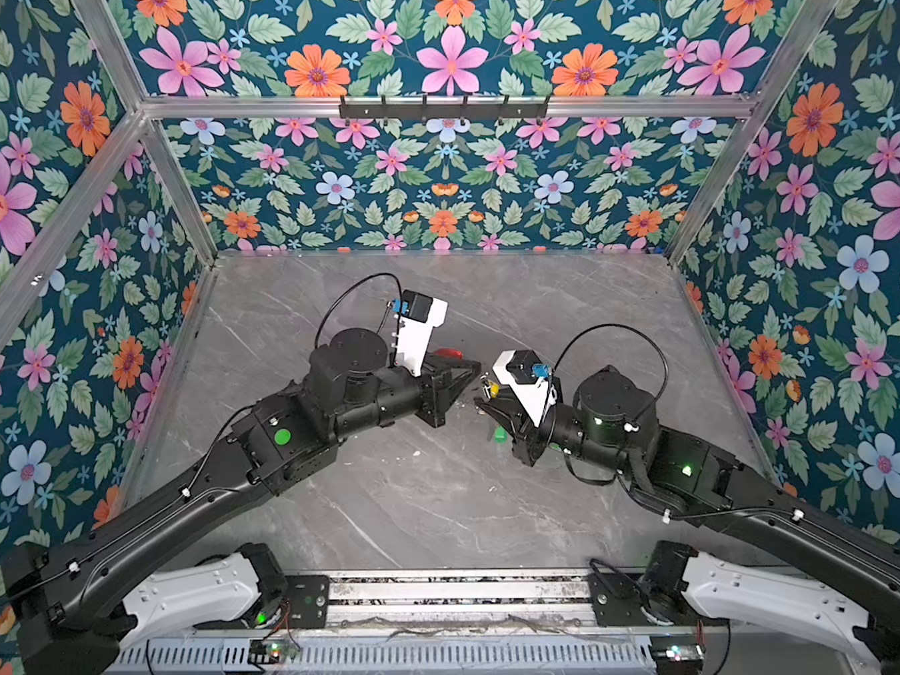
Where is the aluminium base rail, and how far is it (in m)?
(529, 600), 0.769 m
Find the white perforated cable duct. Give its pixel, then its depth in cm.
(187, 653), 71.9 cm
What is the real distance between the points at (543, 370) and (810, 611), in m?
0.38
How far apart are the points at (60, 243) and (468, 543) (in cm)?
79.4
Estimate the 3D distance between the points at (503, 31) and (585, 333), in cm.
61.5
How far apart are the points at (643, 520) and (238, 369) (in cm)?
82.0
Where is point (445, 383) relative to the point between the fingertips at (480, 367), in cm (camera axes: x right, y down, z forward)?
-4.9, 0.5, -8.4
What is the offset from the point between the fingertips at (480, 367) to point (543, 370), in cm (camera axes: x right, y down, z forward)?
6.0, -0.8, -7.6
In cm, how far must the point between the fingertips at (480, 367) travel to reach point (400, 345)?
12.6
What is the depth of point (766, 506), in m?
0.47
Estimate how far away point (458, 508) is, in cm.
85.2
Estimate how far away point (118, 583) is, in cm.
40.5
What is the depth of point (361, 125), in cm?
100.2
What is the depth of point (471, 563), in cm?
79.5
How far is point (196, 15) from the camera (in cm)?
83.3
